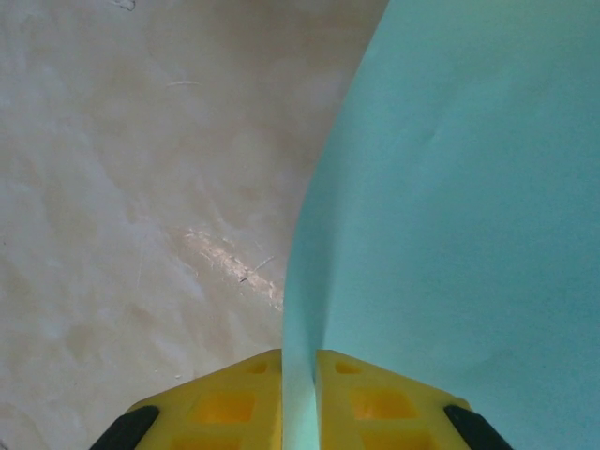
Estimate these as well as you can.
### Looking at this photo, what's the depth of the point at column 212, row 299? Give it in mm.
approximately 116 mm

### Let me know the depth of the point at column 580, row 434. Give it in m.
approximately 0.091 m

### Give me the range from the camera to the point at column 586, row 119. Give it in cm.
approximately 8.4 cm

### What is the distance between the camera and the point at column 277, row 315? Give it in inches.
approximately 4.4 in

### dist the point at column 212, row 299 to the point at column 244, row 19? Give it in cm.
approximately 8.4 cm

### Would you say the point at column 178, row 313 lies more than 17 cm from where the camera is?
no

